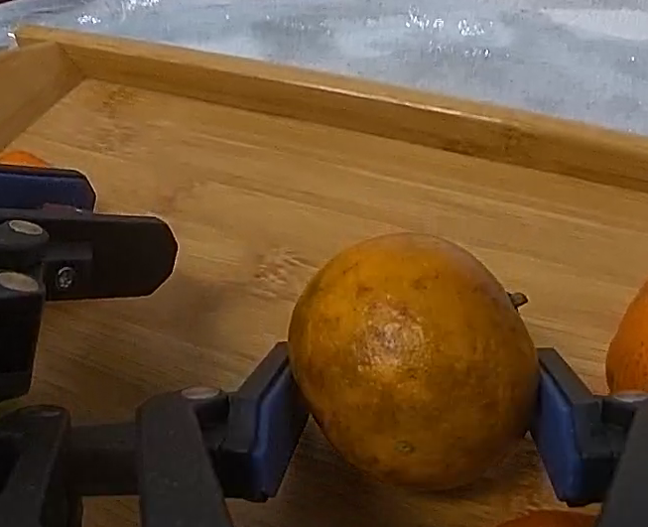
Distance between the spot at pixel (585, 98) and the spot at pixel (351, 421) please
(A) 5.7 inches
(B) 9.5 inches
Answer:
B
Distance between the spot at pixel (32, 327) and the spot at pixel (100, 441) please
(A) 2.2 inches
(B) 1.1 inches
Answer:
B
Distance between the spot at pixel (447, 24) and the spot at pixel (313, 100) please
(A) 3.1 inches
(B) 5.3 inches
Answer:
B
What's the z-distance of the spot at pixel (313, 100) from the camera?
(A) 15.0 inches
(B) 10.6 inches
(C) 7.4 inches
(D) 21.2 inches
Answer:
B
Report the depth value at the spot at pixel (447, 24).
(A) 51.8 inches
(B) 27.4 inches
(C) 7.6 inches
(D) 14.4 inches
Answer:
D
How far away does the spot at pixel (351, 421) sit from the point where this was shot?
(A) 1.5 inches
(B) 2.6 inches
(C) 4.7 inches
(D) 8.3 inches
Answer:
C
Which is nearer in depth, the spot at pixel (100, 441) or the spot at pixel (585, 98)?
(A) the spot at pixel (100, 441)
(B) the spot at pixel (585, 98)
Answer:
A
